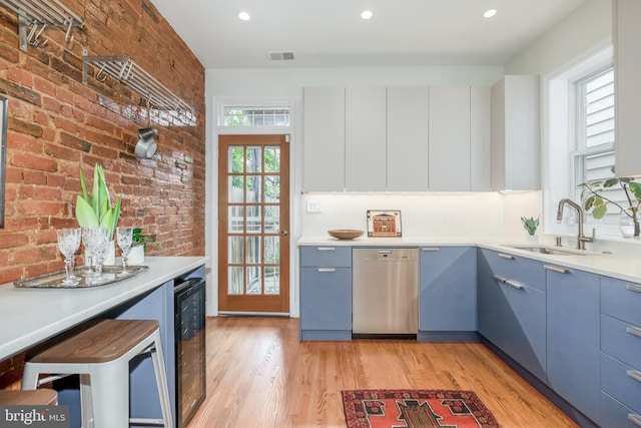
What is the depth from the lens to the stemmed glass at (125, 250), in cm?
172.8
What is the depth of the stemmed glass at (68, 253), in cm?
141.3
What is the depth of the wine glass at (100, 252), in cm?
148.4
